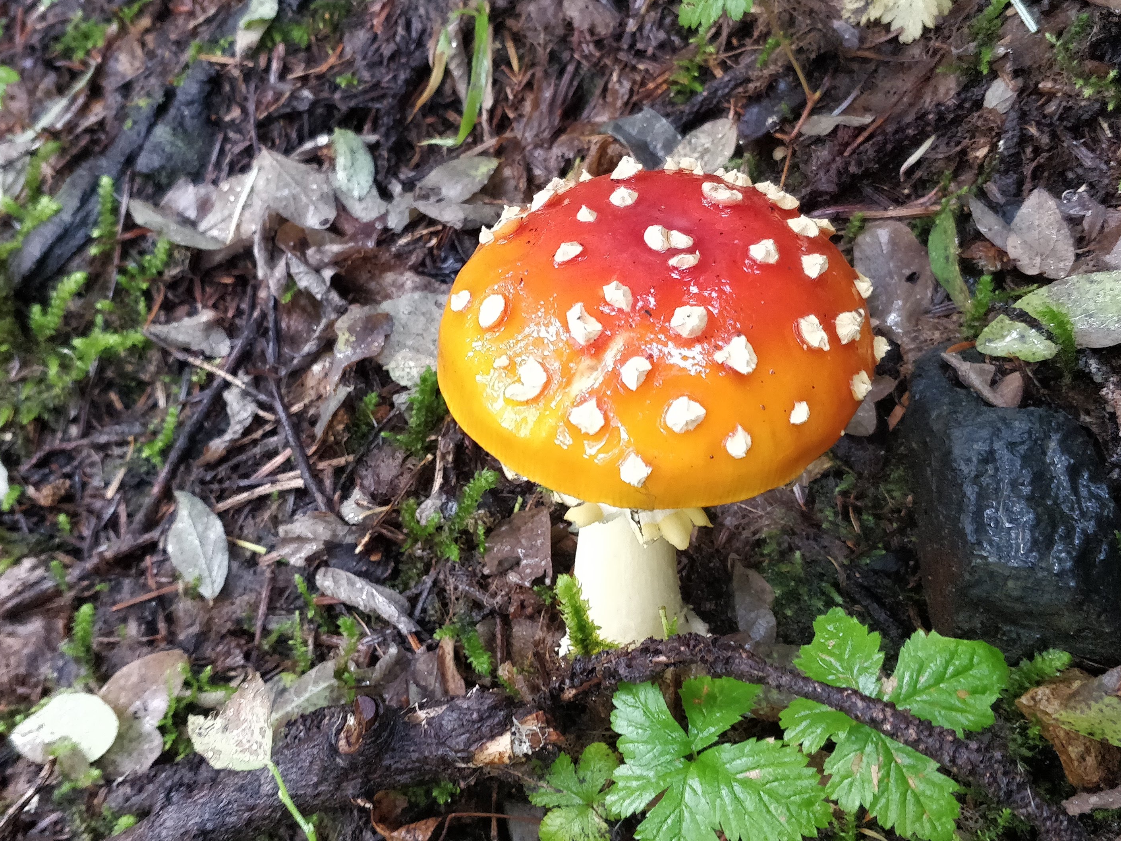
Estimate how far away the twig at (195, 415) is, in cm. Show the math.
Opposite edges: (266, 294), (133, 534)
Physical size ~ 10.3 cm
Apparent size = sqrt((266 - 133)**2 + (534 - 294)**2) = 274 px
Focal length ~ 1270 px
Distance from the camera = focal length * physical size / apparent size = 1270 * 10.3 / 274 = 47.7 cm
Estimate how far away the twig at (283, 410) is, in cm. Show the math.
Opposite edges: (269, 298), (329, 512)
Physical size ~ 7.7 cm
Apparent size = sqrt((329 - 269)**2 + (512 - 298)**2) = 222 px
Distance from the camera = focal length * physical size / apparent size = 1270 * 7.7 / 222 = 44.0 cm
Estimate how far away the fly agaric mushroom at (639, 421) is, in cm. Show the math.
Opposite edges: (770, 183), (604, 638)
Physical size ~ 14.5 cm
Apparent size = sqrt((770 - 604)**2 + (638 - 183)**2) = 484 px
Distance from the camera = focal length * physical size / apparent size = 1270 * 14.5 / 484 = 38.0 cm
